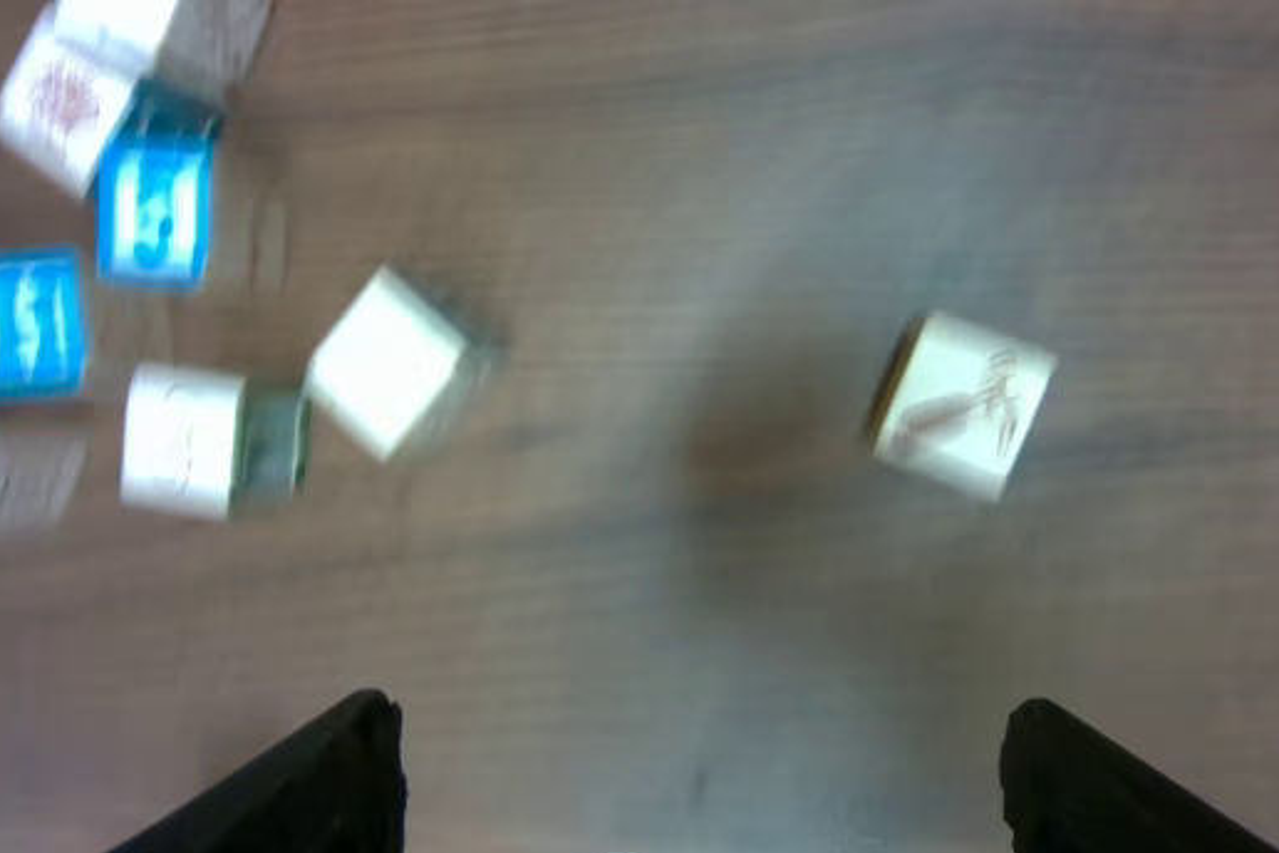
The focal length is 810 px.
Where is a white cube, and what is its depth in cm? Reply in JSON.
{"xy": [967, 380], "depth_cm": 17.9}
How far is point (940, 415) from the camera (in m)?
0.181
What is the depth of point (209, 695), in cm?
24.2
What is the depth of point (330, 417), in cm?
22.9
